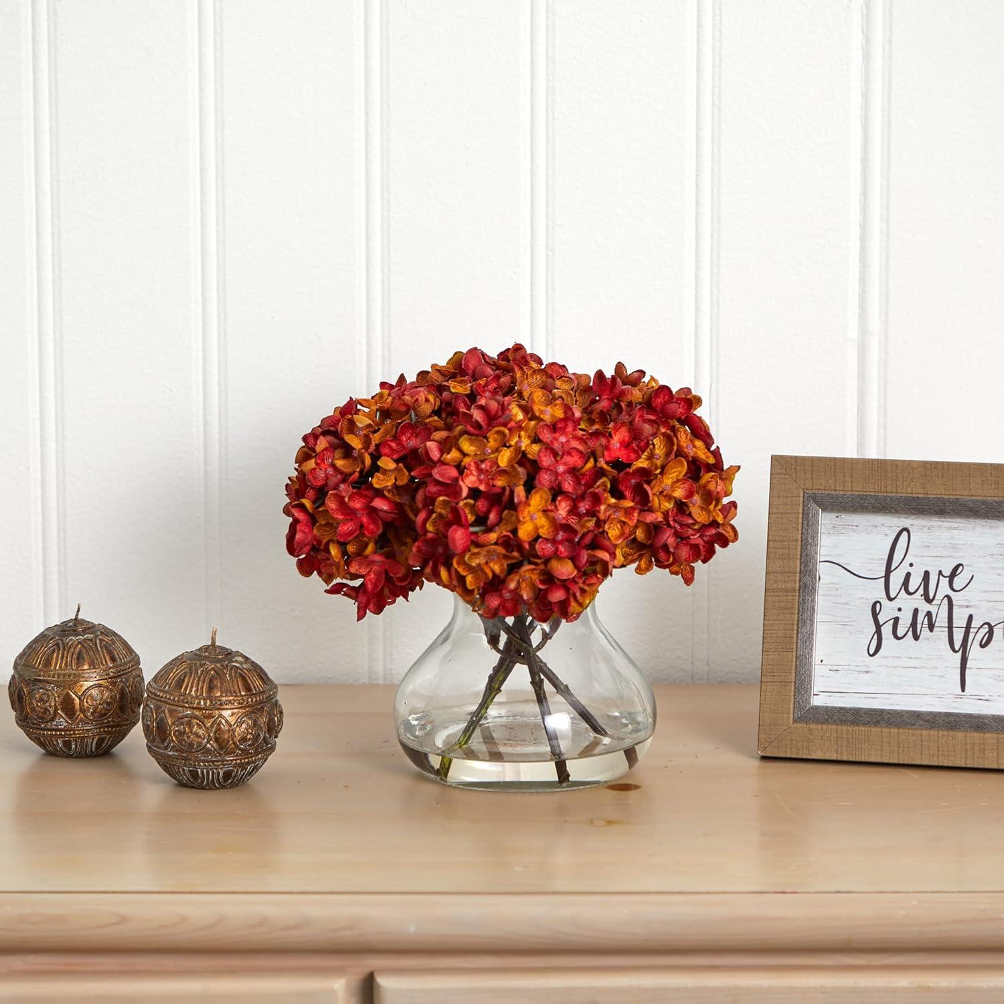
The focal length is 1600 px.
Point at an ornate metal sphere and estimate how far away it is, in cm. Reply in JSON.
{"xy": [211, 717], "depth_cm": 82.4}
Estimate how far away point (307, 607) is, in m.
1.06
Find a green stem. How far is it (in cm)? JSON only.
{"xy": [542, 703], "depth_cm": 85.7}
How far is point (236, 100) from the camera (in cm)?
102.6
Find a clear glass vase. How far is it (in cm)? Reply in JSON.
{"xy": [524, 704], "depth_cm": 87.3}
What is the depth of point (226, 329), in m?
1.04
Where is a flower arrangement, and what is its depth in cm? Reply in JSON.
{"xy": [508, 485], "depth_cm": 79.1}
